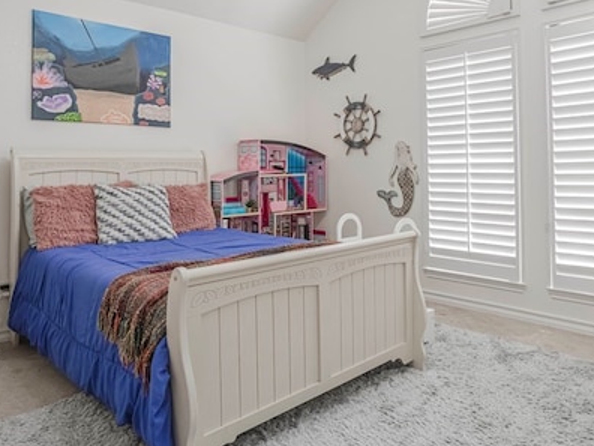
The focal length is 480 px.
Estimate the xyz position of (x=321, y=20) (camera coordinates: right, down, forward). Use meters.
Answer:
(0.25, -2.00, 4.58)

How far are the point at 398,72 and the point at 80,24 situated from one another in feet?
8.11

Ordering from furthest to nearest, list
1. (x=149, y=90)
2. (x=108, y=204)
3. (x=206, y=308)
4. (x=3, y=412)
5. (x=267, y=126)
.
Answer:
(x=267, y=126), (x=149, y=90), (x=108, y=204), (x=3, y=412), (x=206, y=308)

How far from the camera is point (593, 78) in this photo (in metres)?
2.87

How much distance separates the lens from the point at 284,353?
198cm

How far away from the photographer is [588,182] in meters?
2.95

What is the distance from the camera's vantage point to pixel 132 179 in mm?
3592

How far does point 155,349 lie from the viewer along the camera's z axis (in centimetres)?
165

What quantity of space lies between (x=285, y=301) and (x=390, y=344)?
2.60 feet

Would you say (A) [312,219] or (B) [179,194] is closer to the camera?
(B) [179,194]

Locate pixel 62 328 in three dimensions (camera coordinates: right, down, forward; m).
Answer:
(-1.16, 0.52, 2.45)

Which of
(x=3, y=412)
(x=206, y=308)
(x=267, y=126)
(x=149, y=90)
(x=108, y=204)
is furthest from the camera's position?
(x=267, y=126)

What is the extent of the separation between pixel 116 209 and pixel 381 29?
267 centimetres

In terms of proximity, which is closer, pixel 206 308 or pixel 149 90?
pixel 206 308

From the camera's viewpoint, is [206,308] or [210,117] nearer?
[206,308]

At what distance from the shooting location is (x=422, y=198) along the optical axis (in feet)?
12.7

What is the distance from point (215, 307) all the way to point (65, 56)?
251 centimetres

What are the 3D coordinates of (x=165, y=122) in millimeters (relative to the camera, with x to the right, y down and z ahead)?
(-1049, -813, 3831)

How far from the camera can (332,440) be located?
1.95 m

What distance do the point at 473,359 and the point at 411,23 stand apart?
2670 millimetres

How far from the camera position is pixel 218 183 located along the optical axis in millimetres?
3924

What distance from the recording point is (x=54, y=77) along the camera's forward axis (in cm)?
327

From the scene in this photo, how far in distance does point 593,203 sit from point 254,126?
2.83m
